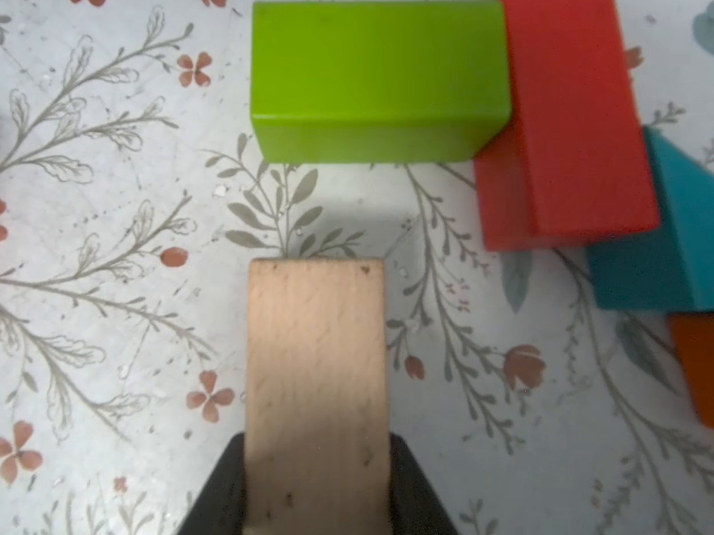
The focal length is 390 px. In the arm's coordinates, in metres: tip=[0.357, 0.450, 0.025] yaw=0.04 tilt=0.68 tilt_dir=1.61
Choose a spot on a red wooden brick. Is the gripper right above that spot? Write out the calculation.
Red wooden brick: at (570, 108)
Spot straight below the gripper: (324, 459)
Offset right in the image ≈ 0.057 m
Offset up in the image ≈ 0.076 m
Image right, in the arm's axes = (cos(yaw), sin(yaw)) = (cos(0.04), sin(0.04)) = (0.999, 0.040)
Image up, in the arm's axes = (-sin(yaw), cos(yaw)) = (-0.040, 0.999)
Move = offset right · image right + offset up · image up = 0.057 · (0.999, 0.040) + 0.076 · (-0.040, 0.999) = (0.054, 0.078) m
Goal = tip + move = (0.357, 0.450) + (0.054, 0.078) = (0.411, 0.528) m
Distance to move = √(0.054² + 0.078²) = 0.095 m
Lined up (within 0.02 m)? 0.095 ≥ 0.02, so no
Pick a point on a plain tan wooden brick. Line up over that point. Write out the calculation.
Plain tan wooden brick: at (317, 355)
Spot straight below the gripper: (324, 459)
Offset right in the image ≈ -0.001 m
Offset up in the image ≈ 0.024 m
Image right, in the arm's axes = (cos(yaw), sin(yaw)) = (cos(0.04), sin(0.04)) = (0.999, 0.040)
Image up, in the arm's axes = (-sin(yaw), cos(yaw)) = (-0.040, 0.999)
Move = offset right · image right + offset up · image up = -0.001 · (0.999, 0.040) + 0.024 · (-0.040, 0.999) = (-0.002, 0.024) m
Goal = tip + move = (0.357, 0.450) + (-0.002, 0.024) = (0.355, 0.474) m
Distance to move = √((-0.002)² + 0.024²) = 0.024 m
Lined up to begin with (within 0.02 m)? 0.024 ≥ 0.02, so no
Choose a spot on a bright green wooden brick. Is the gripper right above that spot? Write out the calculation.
Bright green wooden brick: at (377, 74)
Spot straight below the gripper: (324, 459)
Offset right in the image ≈ 0.012 m
Offset up in the image ≈ 0.083 m
Image right, in the arm's axes = (cos(yaw), sin(yaw)) = (cos(0.04), sin(0.04)) = (0.999, 0.040)
Image up, in the arm's axes = (-sin(yaw), cos(yaw)) = (-0.040, 0.999)
Move = offset right · image right + offset up · image up = 0.012 · (0.999, 0.040) + 0.083 · (-0.040, 0.999) = (0.009, 0.083) m
Goal = tip + move = (0.357, 0.450) + (0.009, 0.083) = (0.366, 0.533) m
Distance to move = √(0.009² + 0.083²) = 0.083 m
Lined up (within 0.02 m)? 0.083 ≥ 0.02, so no
